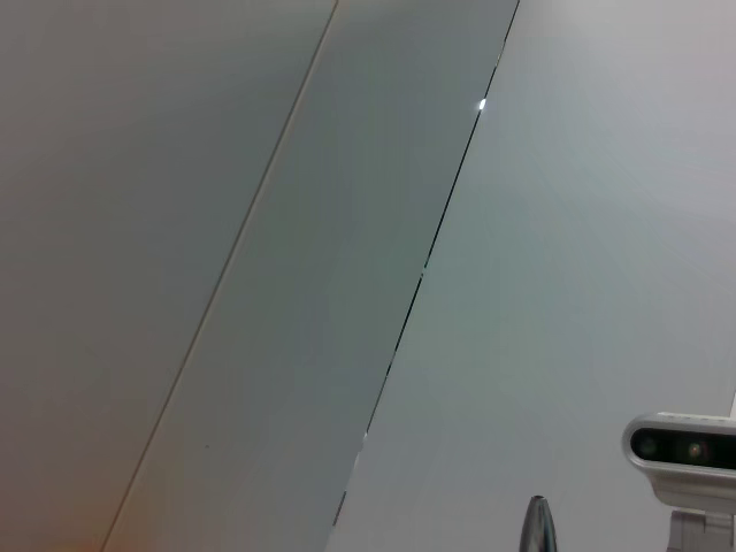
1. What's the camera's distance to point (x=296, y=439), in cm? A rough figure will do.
75 cm or so.
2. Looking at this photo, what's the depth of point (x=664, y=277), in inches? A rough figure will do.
Roughly 33 in from the viewpoint.
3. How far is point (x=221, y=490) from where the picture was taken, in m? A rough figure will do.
Approximately 0.65 m.
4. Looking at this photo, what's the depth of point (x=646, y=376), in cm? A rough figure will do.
The depth is 81 cm.
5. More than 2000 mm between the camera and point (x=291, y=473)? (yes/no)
no
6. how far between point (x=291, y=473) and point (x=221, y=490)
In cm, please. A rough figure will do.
Roughly 12 cm in a straight line.
